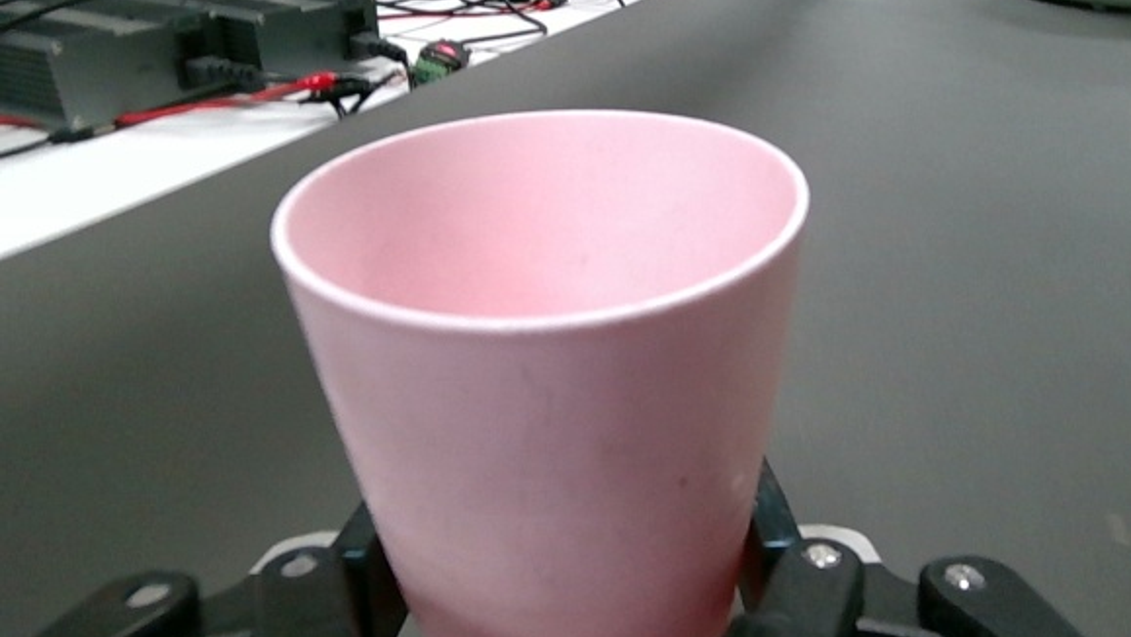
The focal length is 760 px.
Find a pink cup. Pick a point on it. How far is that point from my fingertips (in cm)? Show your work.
Where the fingertips would meet: at (583, 519), depth ≈ 16.4 cm
Pink cup: at (544, 297), depth ≈ 14.1 cm
Ahead = object depth - fingertip depth = 14.1 - 16.4 = -2.3 cm
Right of the fingertips ≈ -0.6 cm
Down from the fingertips ≈ -5.0 cm
Distance = sqrt(ahead^2 + right^2 + down^2) = sqrt((-2.3)^2 + (-0.6)^2 + (-5.0)^2) = 5.5 cm
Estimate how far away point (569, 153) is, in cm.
13.3
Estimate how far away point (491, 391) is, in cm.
7.5
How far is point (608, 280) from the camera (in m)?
0.139
